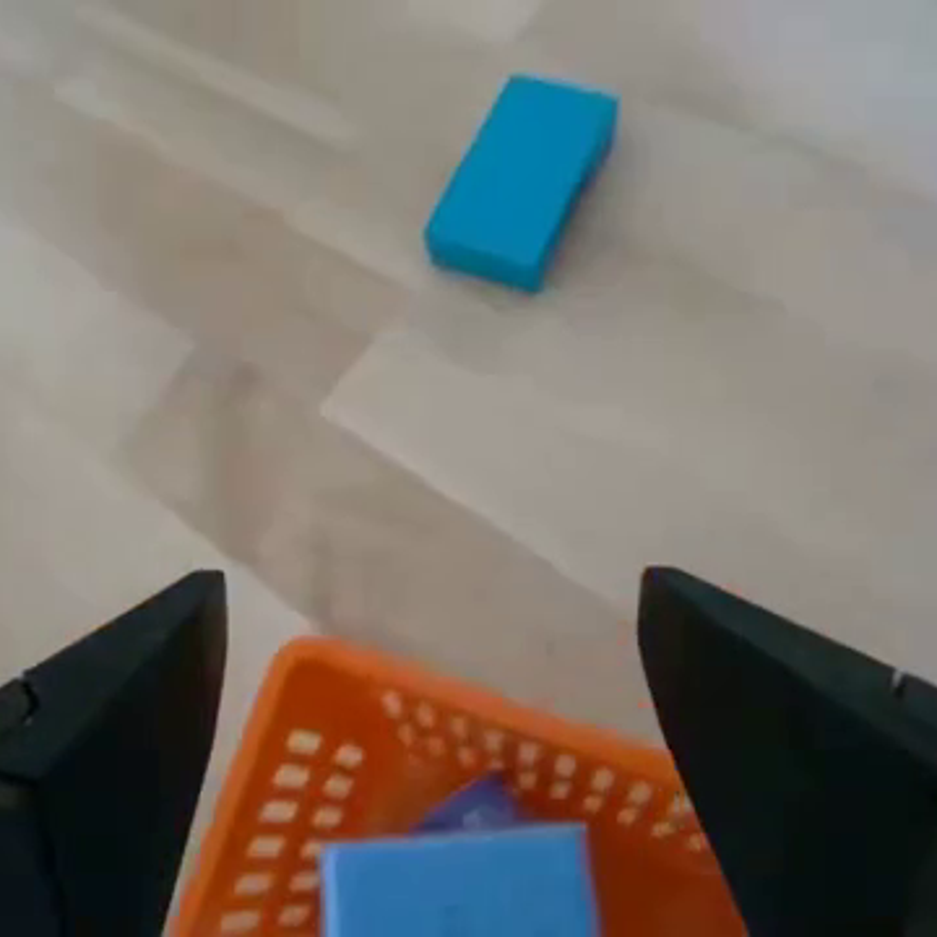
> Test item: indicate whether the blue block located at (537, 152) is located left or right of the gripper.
right
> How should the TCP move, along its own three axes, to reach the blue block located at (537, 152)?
Right by 1.5 inches, then up by 2.2 inches, then forward by 6.4 inches.
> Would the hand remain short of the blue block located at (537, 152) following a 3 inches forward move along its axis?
Yep.
